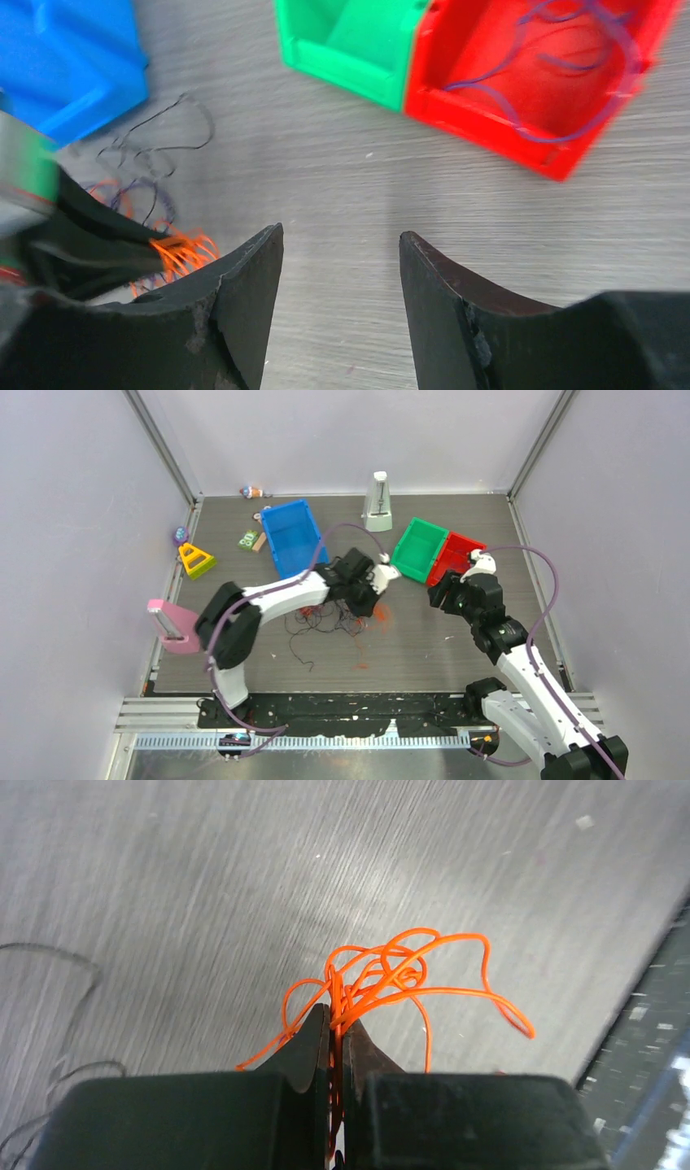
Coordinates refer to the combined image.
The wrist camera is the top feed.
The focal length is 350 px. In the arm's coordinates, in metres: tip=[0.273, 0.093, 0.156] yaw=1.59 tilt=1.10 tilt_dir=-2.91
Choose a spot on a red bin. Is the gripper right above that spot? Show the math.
Red bin: at (488, 121)
Spot straight below the gripper: (410, 248)
Gap right in the picture ≈ 0.064 m
Gap up in the picture ≈ 0.079 m
Picture right, in the arm's axes = (cos(yaw), sin(yaw)) = (cos(1.59), sin(1.59)) = (-0.019, 1.000)
Picture up, in the arm's axes = (-sin(yaw), cos(yaw)) = (-1.000, -0.019)
Move = gap right × picture right + gap up × picture up = 0.064 × (-0.019, 1.000) + 0.079 × (-1.000, -0.019) = (-0.080, 0.062) m
Target = tip + move = (0.273, 0.093) + (-0.080, 0.062) = (0.193, 0.155) m
Length of the move = √((-0.080)² + 0.062²) = 0.101 m
Lined up (within 0.02 m)? 0.101 ≥ 0.02, so no
